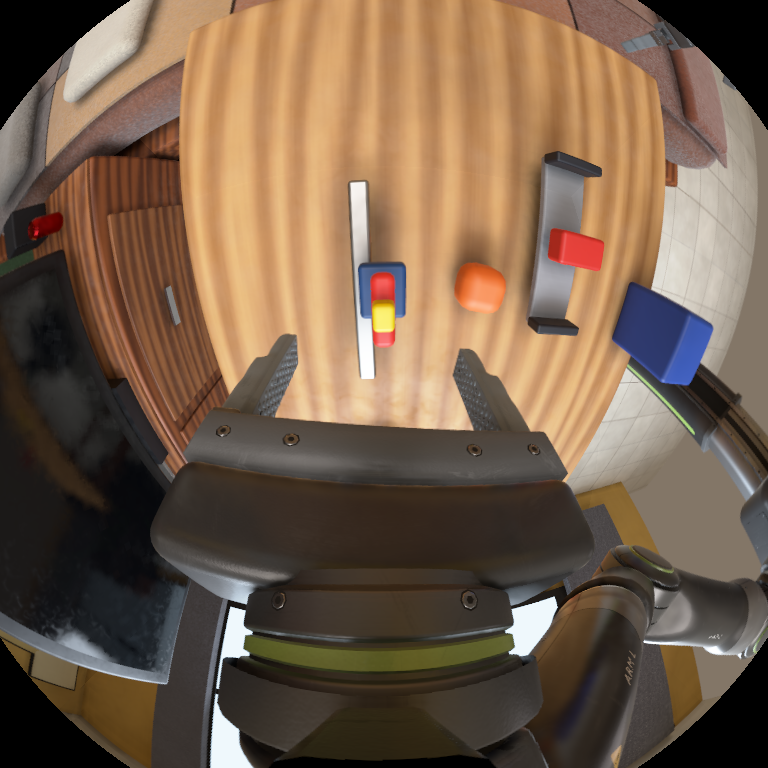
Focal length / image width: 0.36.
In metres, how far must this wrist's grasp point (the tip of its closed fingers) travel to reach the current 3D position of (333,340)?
0.195

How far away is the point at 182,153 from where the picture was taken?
7.42 inches

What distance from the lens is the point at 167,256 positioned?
69.1 centimetres

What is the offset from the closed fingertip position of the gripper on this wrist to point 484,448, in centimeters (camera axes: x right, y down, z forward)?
(3.2, 3.6, -8.8)

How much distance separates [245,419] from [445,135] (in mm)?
322

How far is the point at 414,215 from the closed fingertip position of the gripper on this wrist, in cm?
19.5

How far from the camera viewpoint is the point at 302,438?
0.071 metres

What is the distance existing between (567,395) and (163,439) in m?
1.177

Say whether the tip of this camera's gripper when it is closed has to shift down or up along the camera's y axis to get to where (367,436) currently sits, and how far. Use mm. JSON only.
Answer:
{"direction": "down", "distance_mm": 31}

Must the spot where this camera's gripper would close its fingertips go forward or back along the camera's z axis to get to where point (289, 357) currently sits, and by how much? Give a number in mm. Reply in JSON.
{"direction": "back", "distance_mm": 22}

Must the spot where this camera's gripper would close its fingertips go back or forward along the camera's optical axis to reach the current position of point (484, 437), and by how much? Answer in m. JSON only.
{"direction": "back", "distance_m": 0.085}

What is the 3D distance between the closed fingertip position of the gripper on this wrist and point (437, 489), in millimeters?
111

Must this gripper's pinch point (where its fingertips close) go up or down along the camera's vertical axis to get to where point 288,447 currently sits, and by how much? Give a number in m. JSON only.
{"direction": "down", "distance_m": 0.034}

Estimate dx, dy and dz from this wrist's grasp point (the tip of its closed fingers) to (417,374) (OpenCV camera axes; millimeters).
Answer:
(49, 4, 212)

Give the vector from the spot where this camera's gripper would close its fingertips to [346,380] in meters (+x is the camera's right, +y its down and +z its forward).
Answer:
(-0.048, 0.012, 0.216)

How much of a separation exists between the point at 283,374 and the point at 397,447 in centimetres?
8.5

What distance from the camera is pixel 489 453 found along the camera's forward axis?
0.073 m

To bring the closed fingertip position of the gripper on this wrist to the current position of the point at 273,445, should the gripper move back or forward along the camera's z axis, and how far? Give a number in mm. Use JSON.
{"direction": "back", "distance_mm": 96}

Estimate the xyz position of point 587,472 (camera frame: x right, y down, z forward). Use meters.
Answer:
(1.764, 0.767, 1.868)

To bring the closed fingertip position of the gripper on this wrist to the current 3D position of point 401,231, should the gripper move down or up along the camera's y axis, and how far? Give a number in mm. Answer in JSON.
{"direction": "up", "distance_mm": 149}
